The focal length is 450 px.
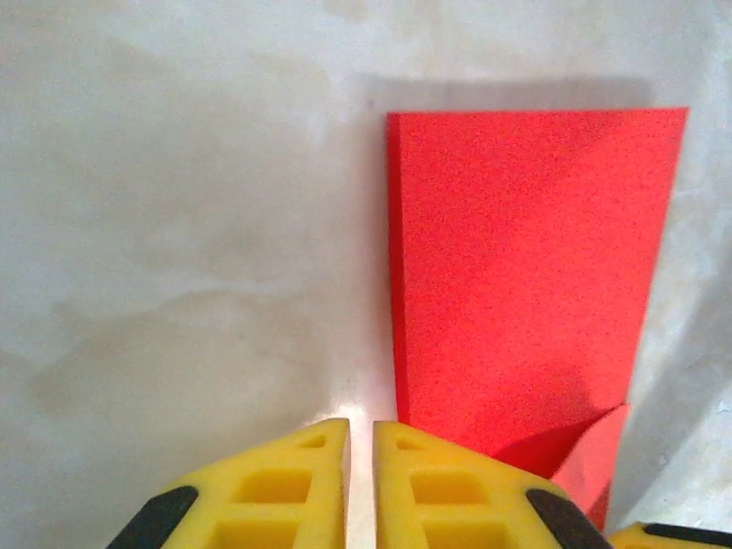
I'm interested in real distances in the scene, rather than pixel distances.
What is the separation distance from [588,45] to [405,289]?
8.3 centimetres

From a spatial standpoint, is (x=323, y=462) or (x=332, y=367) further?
(x=332, y=367)

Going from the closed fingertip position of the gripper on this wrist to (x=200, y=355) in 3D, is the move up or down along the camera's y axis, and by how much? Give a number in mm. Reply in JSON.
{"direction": "up", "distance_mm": 20}

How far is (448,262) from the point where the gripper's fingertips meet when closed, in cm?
4.4

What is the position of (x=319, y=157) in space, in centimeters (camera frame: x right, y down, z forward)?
(-0.8, -2.3, 8.7)

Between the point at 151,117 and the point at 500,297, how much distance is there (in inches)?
3.43

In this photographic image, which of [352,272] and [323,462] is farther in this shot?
[352,272]

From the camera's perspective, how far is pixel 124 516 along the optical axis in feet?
0.272

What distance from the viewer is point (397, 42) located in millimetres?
90

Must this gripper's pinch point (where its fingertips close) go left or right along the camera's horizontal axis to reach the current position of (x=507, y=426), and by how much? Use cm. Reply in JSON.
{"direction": "right", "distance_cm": 4.2}

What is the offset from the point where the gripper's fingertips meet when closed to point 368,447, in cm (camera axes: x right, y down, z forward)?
(0.2, 0.7, 1.6)

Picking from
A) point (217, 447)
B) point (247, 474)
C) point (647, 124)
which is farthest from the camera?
point (647, 124)

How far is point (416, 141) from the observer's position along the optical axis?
0.093 m

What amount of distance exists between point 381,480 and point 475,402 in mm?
59

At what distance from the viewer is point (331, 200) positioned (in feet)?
0.296

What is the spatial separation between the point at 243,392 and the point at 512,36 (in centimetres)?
10.0

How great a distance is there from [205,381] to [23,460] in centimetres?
3.0

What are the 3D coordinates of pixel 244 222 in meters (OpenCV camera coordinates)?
(-0.021, -0.010, 0.083)

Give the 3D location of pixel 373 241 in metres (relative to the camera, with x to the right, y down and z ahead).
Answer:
(0.003, -0.008, 0.097)

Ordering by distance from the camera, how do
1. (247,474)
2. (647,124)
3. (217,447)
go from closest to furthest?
(247,474), (217,447), (647,124)

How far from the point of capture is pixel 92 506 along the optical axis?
8.0cm

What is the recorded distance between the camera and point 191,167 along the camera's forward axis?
0.076 m

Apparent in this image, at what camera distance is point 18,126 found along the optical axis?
0.063 metres

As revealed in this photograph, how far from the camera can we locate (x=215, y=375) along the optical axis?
0.086 metres

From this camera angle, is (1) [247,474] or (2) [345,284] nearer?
(1) [247,474]

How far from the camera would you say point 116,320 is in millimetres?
75

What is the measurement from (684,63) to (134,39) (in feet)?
0.520
